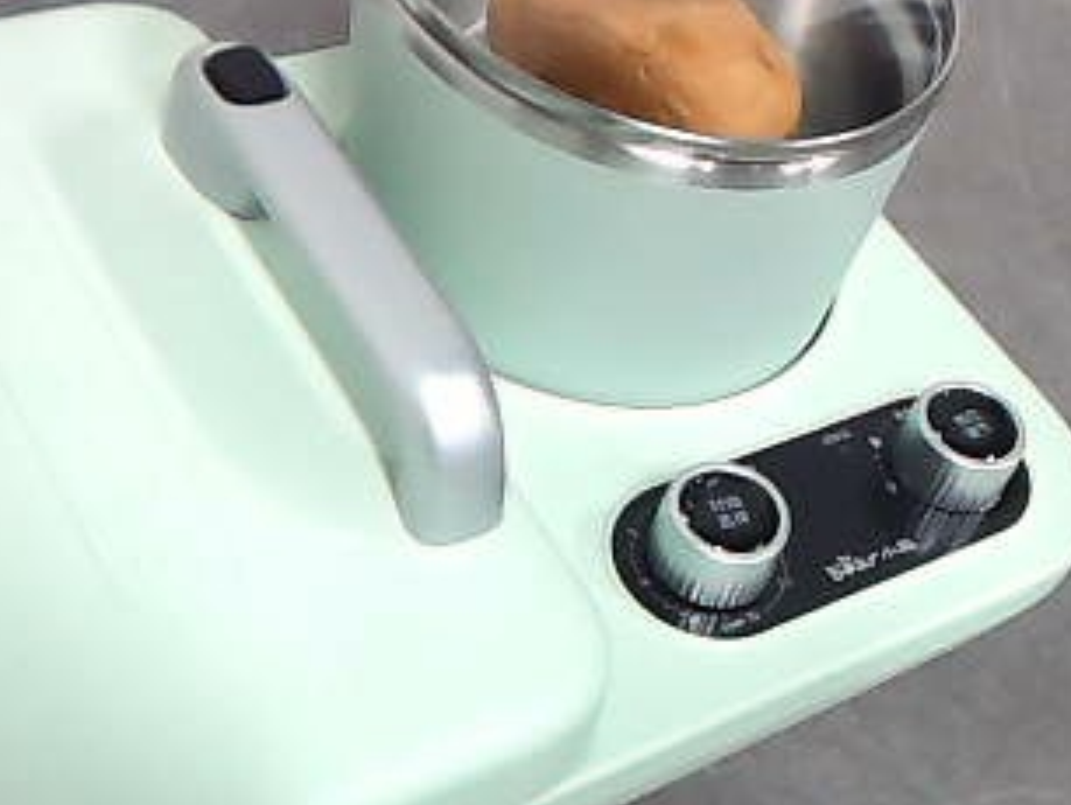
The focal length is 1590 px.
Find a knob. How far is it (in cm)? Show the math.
Location: (722, 519)
Opposite edges: (694, 604), (741, 465)
Apparent size = sqrt((741 - 694)^2 + (604 - 465)^2) = 147 px
Actual size ≈ 3.9 cm
Distance = focal length * actual size / apparent size = 1590 * 3.9 / 147 = 42.2 cm
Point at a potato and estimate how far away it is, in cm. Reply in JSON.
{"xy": [624, 22], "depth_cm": 40.5}
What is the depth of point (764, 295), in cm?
41.6
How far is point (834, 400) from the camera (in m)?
0.456
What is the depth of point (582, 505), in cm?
41.1
